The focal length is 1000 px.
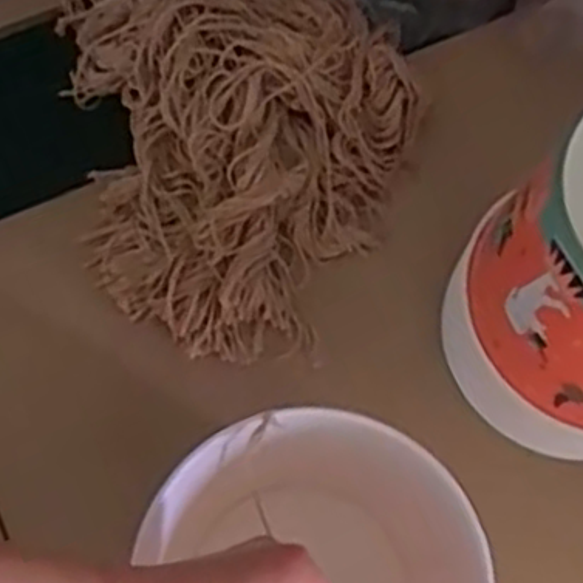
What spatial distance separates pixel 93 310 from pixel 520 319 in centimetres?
27.1

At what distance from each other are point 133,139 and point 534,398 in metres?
0.298

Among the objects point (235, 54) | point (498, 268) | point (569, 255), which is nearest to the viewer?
point (569, 255)

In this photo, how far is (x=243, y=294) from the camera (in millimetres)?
618

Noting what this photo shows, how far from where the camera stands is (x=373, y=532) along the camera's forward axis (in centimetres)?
60.2

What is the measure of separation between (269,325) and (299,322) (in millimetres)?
19

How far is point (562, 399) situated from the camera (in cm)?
53.6

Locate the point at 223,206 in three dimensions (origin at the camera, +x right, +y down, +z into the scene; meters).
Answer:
(-0.041, -0.051, 0.595)

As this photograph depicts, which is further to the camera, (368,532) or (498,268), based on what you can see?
(368,532)

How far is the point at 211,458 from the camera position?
476 millimetres

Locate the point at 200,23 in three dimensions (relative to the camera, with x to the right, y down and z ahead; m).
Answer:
(-0.056, -0.163, 0.606)

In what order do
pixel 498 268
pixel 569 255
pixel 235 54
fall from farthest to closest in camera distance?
1. pixel 235 54
2. pixel 498 268
3. pixel 569 255

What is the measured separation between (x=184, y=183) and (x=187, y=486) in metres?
0.224

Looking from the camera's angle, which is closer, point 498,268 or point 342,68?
point 498,268

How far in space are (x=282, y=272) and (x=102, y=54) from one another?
0.186 metres

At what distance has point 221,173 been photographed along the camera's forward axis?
23.99 inches

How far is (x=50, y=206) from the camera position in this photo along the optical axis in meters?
0.653

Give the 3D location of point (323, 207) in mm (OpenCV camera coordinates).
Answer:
(21, -54, 646)

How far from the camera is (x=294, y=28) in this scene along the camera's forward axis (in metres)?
0.612

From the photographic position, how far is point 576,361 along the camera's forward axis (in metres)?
0.501

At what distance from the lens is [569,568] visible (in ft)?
1.995

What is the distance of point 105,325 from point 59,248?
61 millimetres
